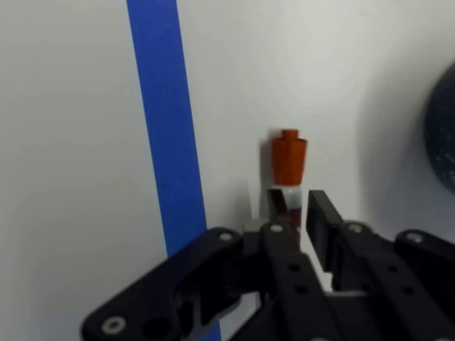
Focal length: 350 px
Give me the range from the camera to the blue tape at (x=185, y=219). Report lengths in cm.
19.2 centimeters

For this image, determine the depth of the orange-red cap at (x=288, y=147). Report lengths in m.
0.179 meters

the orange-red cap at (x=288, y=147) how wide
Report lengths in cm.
1.7 centimeters

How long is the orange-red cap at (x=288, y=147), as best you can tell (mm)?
29 millimeters

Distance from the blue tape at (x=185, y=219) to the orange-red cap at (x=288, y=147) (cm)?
6.7 centimeters

